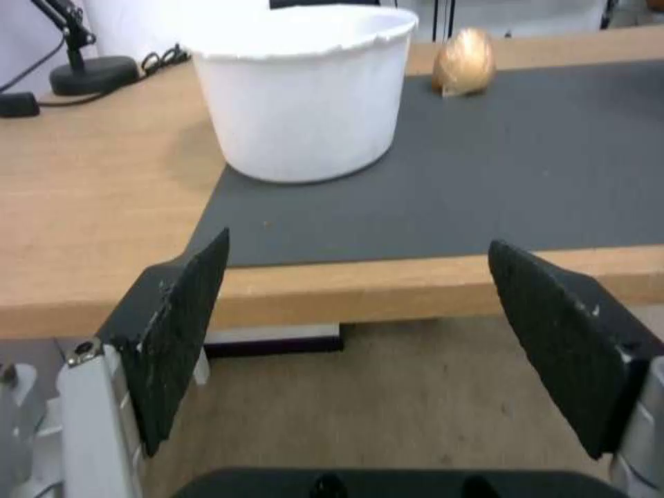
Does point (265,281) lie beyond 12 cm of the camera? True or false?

True.

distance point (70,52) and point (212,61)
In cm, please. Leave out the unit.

54.9

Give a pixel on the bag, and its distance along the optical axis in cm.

Bag not visible.

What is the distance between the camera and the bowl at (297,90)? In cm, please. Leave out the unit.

26.4

